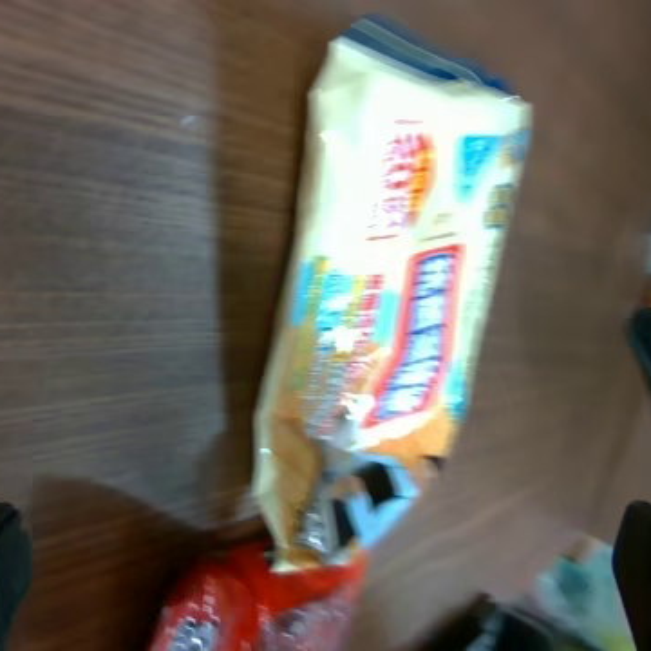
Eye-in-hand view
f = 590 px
How far forward, along the gripper's axis, is the snack bag near [420, 125] from the tips of the jaws? (Unit: millimetres) No need to be exact. Answer in JSON. -> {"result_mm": 141}
How far apart sideways are the gripper tips and the snack bag near [420, 125], and in what direction? (Unit: millimetres) No need to be exact. Answer in JSON. Positive means right. -> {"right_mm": 34}
